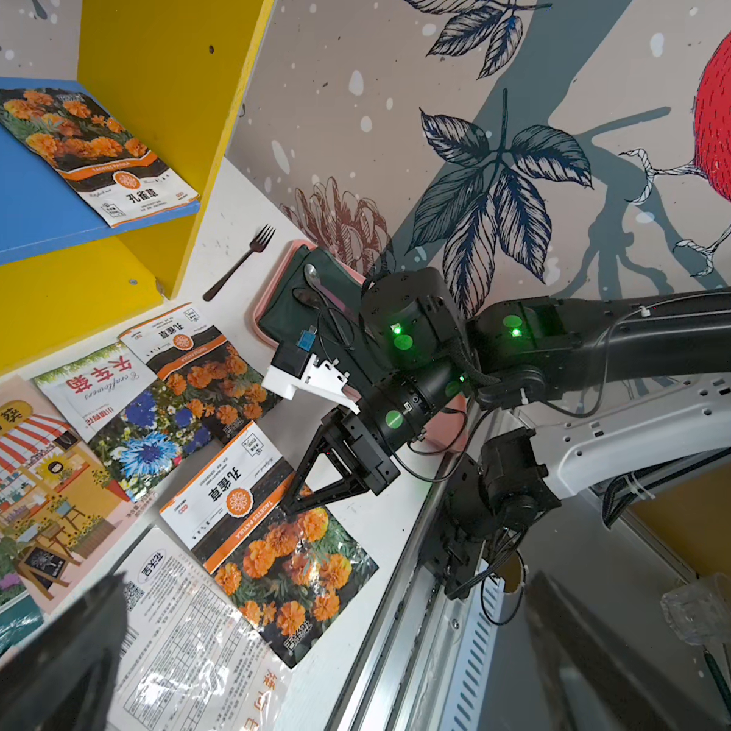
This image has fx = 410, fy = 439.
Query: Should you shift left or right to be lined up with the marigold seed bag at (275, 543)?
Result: left
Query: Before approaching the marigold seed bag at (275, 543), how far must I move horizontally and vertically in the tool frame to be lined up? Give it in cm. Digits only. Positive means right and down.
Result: -5, 25
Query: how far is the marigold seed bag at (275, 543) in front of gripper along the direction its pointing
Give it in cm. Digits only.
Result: 22
